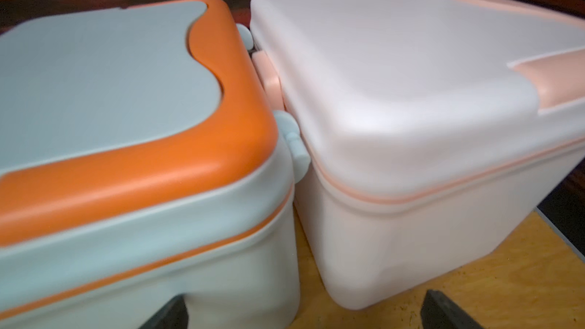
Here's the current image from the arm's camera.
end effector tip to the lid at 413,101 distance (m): 0.081
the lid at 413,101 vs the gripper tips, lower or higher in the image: higher
